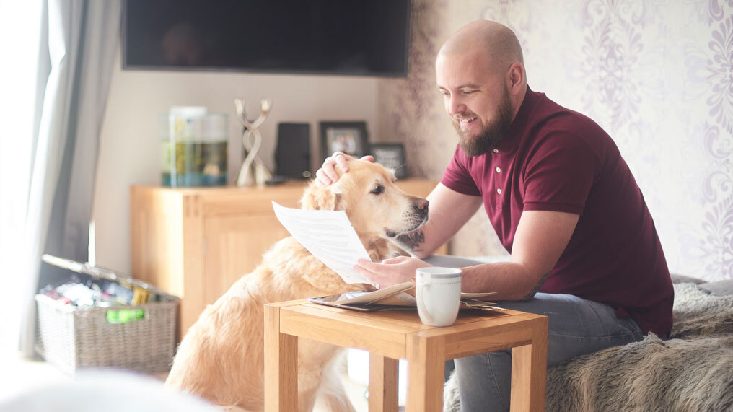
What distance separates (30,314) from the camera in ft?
10.2

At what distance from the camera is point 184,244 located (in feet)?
9.86

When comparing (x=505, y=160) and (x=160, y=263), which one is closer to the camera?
(x=505, y=160)

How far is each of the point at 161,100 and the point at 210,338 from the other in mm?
2004

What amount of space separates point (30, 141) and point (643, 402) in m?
2.63

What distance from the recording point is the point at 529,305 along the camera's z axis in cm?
156

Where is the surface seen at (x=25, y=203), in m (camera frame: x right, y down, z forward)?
(-1.44, -0.01, 3.11)

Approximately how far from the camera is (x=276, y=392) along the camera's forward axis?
1385 mm

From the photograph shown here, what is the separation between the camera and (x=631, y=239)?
1741 millimetres

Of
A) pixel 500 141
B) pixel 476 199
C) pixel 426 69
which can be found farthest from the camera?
pixel 426 69

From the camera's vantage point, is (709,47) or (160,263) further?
(160,263)

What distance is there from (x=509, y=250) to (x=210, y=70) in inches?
73.6

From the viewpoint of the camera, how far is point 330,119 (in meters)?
3.99

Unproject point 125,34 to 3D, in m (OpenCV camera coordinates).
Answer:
(-1.02, -0.72, 3.10)

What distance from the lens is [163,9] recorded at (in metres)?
3.17

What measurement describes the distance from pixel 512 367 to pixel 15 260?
2.50m

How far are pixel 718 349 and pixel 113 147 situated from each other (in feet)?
8.87

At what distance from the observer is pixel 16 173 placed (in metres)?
3.13

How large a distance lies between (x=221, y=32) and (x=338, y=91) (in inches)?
33.5

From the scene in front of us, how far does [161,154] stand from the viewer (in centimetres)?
336

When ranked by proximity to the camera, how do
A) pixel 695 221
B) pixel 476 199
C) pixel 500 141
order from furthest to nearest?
pixel 695 221 > pixel 476 199 > pixel 500 141

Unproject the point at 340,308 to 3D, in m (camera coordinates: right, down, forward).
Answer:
(-0.05, 0.19, 1.35)
